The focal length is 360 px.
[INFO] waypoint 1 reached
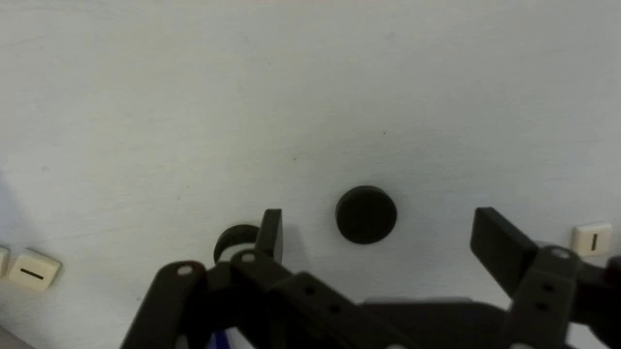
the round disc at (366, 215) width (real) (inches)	1.2
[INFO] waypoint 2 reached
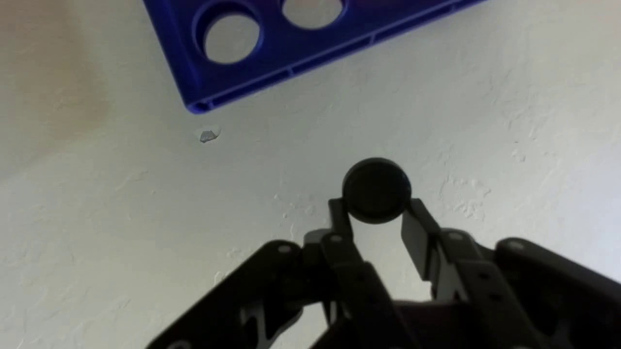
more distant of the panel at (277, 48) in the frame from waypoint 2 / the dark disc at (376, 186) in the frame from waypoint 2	dark disc
